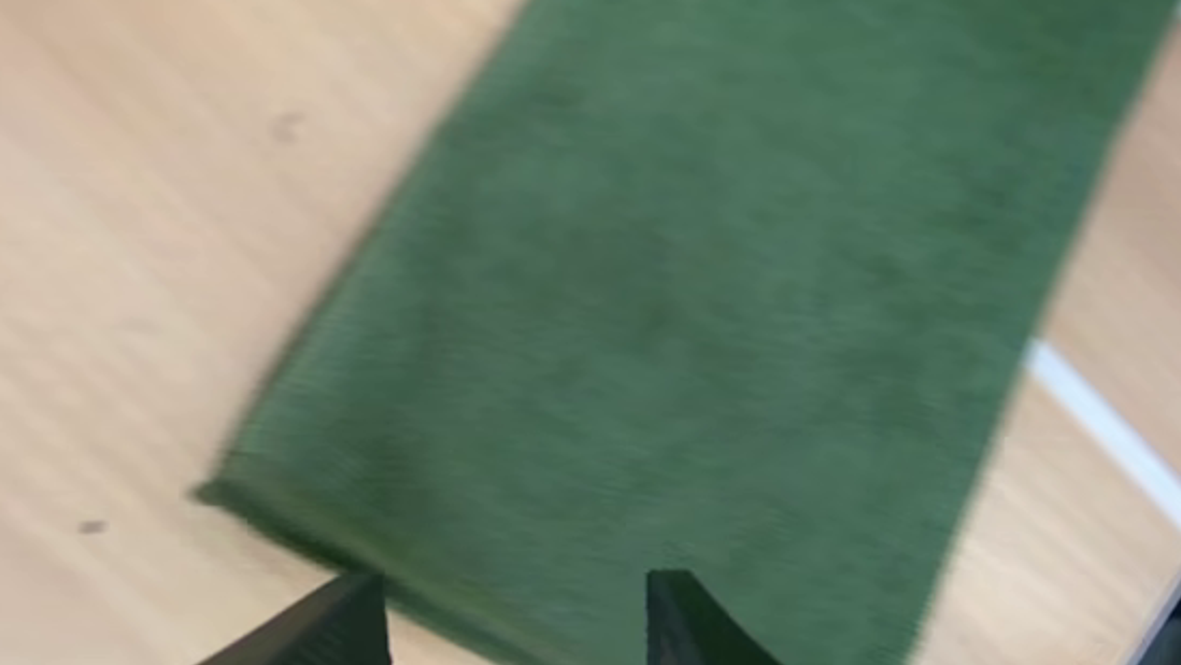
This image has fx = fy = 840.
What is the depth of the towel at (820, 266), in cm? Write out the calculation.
True size ≈ 20.0 cm
Endpoints: (451, 114), (1023, 350)
Apparent size = √((1023 - 451)² + (350 - 114)²) = 619 px
Depth = focal length × true size / apparent size = 840 × 20.0 / 619 = 27.1 cm
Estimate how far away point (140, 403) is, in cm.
21.4
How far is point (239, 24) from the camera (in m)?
0.236
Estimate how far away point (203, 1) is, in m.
0.234
